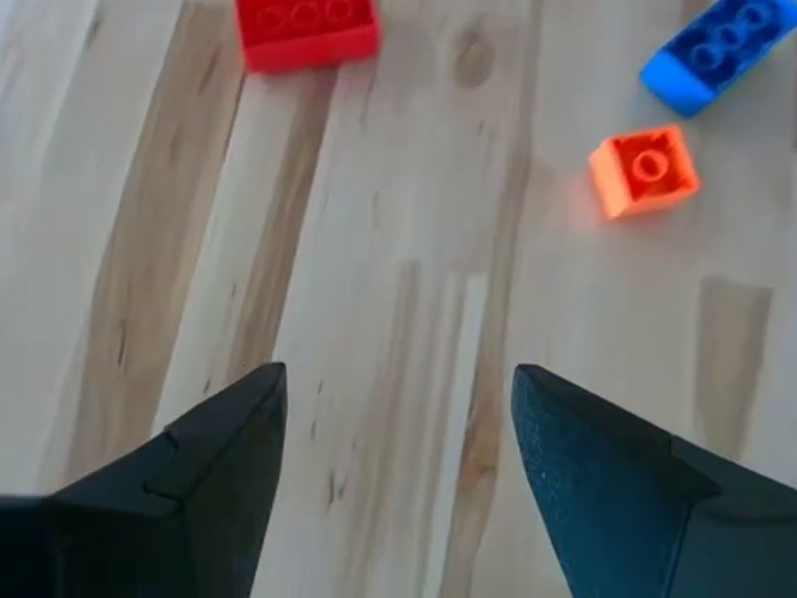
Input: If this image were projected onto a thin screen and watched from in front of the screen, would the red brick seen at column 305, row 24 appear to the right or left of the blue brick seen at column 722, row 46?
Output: Left
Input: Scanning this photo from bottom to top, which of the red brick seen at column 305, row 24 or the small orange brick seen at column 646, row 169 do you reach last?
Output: The red brick
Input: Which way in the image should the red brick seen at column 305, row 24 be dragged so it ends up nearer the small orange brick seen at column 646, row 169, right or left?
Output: Right
